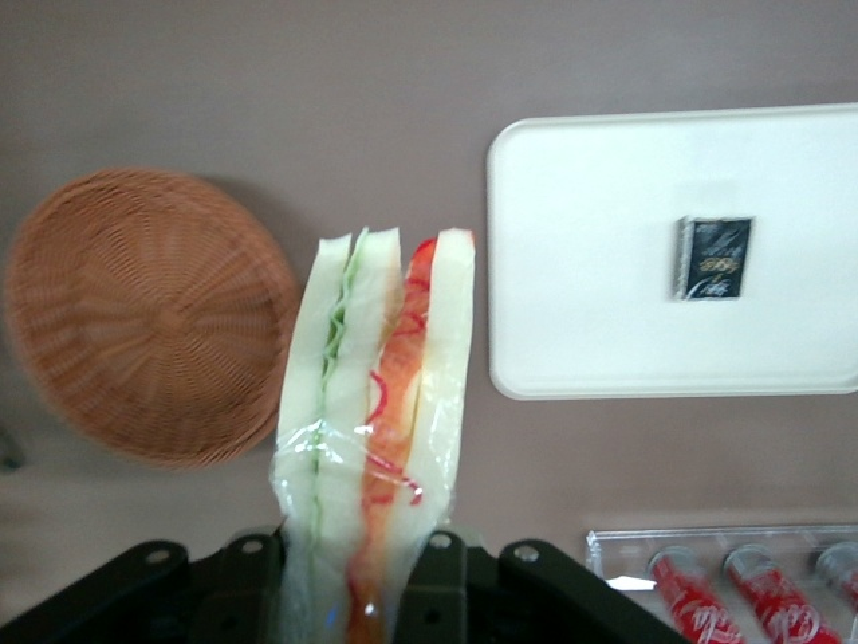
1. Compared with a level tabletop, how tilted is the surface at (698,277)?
11 degrees.
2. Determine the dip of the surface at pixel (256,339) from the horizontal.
4 degrees.
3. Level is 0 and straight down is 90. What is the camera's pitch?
74 degrees.
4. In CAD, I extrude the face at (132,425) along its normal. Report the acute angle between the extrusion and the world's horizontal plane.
47 degrees.
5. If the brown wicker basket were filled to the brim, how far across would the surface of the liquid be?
10.7 in.
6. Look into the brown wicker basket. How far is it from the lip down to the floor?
1.7 in.
